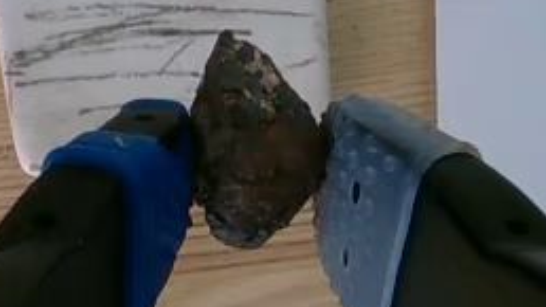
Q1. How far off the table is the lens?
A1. 0.158 m

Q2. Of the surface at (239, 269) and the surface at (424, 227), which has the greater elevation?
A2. the surface at (424, 227)

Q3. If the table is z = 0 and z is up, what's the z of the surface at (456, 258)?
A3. 0.068 m

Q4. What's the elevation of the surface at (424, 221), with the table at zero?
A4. 0.061 m

